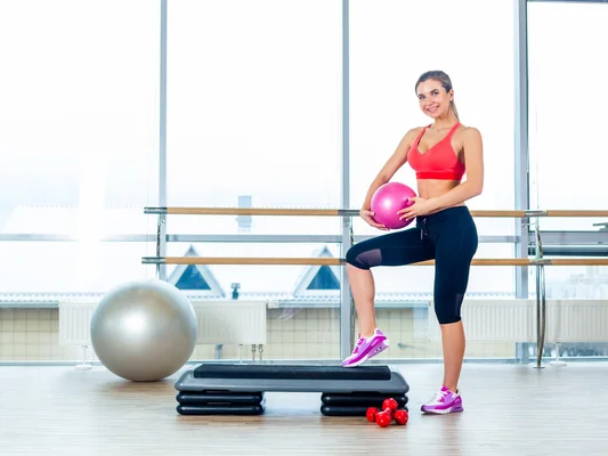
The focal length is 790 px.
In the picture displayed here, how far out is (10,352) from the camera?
16.8ft

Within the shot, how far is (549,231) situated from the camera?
542 centimetres

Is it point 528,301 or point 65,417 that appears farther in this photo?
point 528,301

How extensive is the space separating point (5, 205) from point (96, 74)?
1.04 meters

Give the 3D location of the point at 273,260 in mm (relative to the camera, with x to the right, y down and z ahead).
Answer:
(-186, 196, 4768)

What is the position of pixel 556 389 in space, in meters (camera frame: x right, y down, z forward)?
(1.29, 0.83, 4.06)

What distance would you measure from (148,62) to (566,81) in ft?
9.35

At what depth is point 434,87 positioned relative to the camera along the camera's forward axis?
10.7 feet

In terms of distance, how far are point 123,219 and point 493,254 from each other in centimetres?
249

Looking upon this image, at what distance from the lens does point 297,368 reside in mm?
3224

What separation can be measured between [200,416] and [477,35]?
11.5 ft

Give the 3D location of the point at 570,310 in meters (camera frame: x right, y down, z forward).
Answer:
(1.73, 0.54, 5.13)

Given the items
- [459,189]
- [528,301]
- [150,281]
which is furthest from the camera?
[528,301]

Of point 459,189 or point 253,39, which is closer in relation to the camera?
point 459,189

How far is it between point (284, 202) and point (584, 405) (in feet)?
7.95

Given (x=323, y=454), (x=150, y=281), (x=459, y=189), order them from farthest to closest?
(x=150, y=281)
(x=459, y=189)
(x=323, y=454)

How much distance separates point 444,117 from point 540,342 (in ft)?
7.47

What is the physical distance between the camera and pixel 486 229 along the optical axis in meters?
5.39

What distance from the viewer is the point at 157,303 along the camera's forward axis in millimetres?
4010

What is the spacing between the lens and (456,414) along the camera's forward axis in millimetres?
3269

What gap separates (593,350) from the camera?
17.8ft

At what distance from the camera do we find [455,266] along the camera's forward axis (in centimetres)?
316

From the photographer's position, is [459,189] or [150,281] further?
[150,281]
